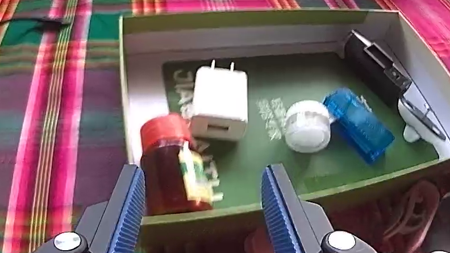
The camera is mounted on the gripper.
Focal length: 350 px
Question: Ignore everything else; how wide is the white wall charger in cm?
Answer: Approximately 3.2 cm

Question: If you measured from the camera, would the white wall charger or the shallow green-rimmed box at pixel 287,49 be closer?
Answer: The white wall charger

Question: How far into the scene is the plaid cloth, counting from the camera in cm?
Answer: Approximately 19.3 cm

